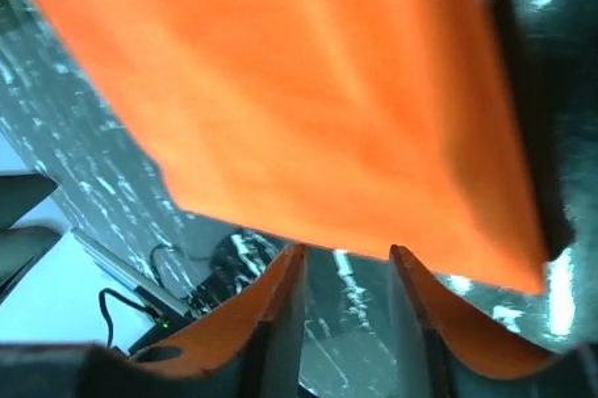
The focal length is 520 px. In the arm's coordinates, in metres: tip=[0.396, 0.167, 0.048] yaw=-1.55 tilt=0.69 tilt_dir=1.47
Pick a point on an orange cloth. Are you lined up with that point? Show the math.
Orange cloth: at (309, 63)
Where the gripper would land if lowered straight down: (398, 201)
Error right in the picture ≈ -0.032 m
Error up in the picture ≈ 0.039 m
Picture right, in the arm's axes = (cos(yaw), sin(yaw)) = (cos(-1.55), sin(-1.55)) = (0.021, -1.000)
Picture up, in the arm's axes = (-sin(yaw), cos(yaw)) = (1.000, 0.021)
Move = error right × picture right + error up × picture up = -0.032 × (0.021, -1.000) + 0.039 × (1.000, 0.021) = (0.038, 0.033) m
New position = tip + move = (0.396, 0.167) + (0.038, 0.033) = (0.434, 0.200) m
Distance to move = √(0.038² + 0.033²) = 0.050 m
Lined up (within 0.02 m)? 0.050 ≥ 0.02, so no
